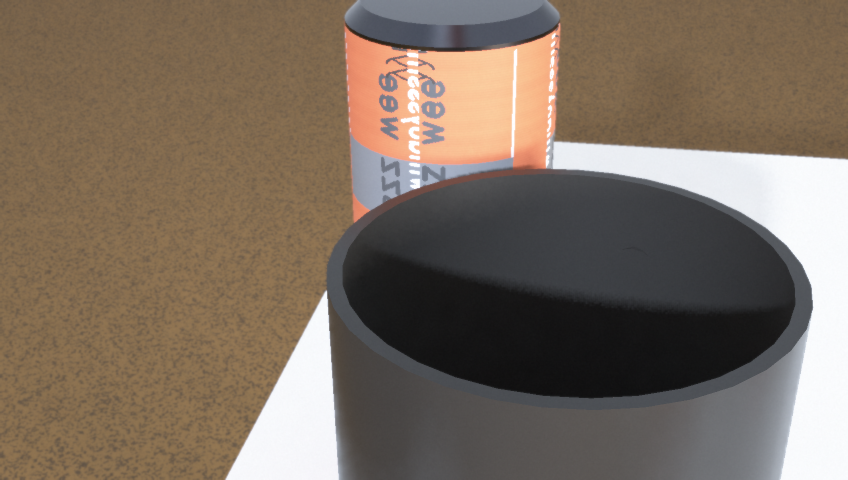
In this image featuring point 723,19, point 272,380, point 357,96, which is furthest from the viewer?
point 723,19

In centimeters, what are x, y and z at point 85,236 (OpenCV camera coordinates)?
(-35.7, -0.4, 111.0)

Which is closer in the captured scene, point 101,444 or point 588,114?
point 101,444

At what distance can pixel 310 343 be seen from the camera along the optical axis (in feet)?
1.200

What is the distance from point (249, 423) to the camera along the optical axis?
2.709 ft

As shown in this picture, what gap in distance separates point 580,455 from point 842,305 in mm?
254

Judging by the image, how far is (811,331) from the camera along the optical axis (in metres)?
0.369

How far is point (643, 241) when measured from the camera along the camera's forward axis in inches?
9.40

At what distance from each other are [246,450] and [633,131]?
1.104 m

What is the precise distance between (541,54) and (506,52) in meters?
0.012

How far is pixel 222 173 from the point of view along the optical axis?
4.099ft

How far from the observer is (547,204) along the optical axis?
0.242m

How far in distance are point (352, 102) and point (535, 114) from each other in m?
0.045

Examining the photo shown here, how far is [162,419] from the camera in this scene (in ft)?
2.727

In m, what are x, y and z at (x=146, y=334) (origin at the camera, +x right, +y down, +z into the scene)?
(-0.248, 0.085, 0.941)

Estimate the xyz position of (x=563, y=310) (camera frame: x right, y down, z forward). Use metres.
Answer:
(0.034, 0.017, 0.255)

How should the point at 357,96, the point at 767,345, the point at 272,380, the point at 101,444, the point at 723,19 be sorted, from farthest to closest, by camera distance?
the point at 723,19 → the point at 272,380 → the point at 101,444 → the point at 357,96 → the point at 767,345

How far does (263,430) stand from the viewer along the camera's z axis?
32.3 centimetres

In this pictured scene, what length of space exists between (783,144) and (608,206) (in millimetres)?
1149

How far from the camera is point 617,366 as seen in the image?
0.257 meters

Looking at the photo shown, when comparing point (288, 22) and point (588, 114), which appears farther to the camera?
point (288, 22)

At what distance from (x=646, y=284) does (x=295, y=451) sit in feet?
0.415
